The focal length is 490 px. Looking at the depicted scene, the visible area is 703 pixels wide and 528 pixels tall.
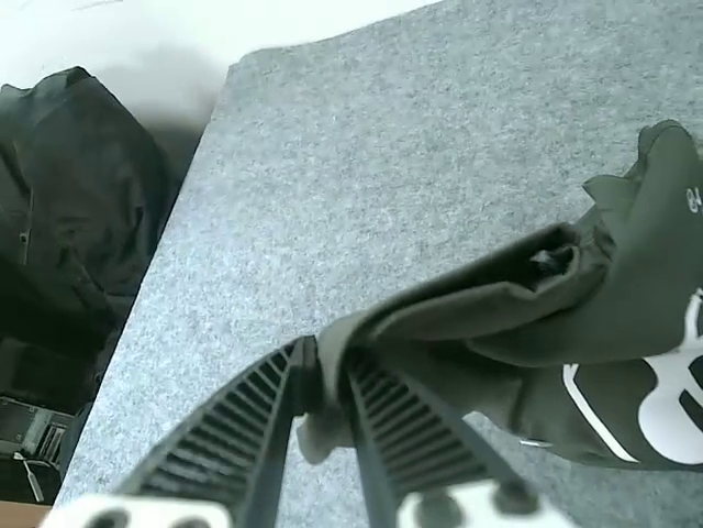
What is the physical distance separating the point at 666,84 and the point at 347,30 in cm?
34.6

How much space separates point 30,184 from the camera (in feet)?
1.908

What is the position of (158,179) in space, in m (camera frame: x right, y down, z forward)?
(-0.220, -0.098, 0.574)

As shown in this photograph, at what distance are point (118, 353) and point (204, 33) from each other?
1.306 ft

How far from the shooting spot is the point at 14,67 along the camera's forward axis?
747 mm

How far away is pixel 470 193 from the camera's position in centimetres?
38.8

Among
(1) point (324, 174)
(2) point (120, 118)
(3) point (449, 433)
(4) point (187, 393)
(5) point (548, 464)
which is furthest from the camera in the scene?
(2) point (120, 118)

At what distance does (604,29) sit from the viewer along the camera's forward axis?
15.64 inches

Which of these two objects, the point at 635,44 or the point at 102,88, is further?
the point at 102,88

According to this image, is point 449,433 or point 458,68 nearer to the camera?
point 449,433

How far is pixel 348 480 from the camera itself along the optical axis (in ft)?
1.091

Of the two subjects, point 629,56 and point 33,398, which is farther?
point 33,398

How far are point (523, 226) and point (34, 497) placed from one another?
148.4 centimetres

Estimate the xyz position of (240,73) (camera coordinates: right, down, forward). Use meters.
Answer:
(-0.142, -0.249, 0.646)

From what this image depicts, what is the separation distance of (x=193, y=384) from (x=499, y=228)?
29.1 cm

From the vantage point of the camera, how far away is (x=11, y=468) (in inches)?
52.50

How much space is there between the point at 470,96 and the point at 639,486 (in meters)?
0.320

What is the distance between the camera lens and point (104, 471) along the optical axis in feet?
1.452

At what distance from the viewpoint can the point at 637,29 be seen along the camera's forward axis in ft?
1.254

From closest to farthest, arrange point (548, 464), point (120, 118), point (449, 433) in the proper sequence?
point (449, 433), point (548, 464), point (120, 118)

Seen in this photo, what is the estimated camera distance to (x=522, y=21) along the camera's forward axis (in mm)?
445

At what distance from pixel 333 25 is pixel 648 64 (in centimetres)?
34.0

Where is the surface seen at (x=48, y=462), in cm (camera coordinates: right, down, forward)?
(-84.9, 55.7, 139.9)
